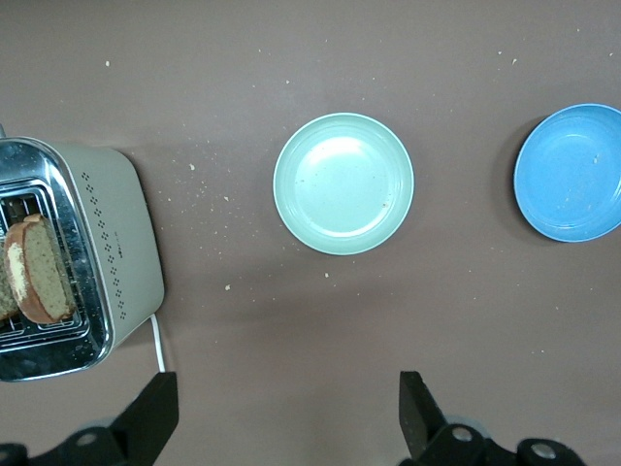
Prompt: how should the end effector move to reach the toaster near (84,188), relative to itself
Use a full sentence.
Response: Your fingertips get to the toaster if you move the hand 22.6 centimeters left, 9.2 centimeters up and 22.9 centimeters forward.

Prompt: Tell me whether the top bread slice near (33,264) is left or right of the end effector. Use a full sentence.
Response: With respect to the fingers, the top bread slice near (33,264) is located on the left.

Prompt: What is the forward (approach-axis) distance from the jaw tips to the top bread slice near (33,264)? Use a full sentence.
Response: The axial distance from the jaws to the top bread slice near (33,264) is 17.6 centimeters.

Prompt: The top bread slice near (33,264) - up or down from the tool axis in the wrist image? Use a full sentence.
Response: In the wrist camera image, pointing straight at the top bread slice near (33,264) requires the gripper to move up.

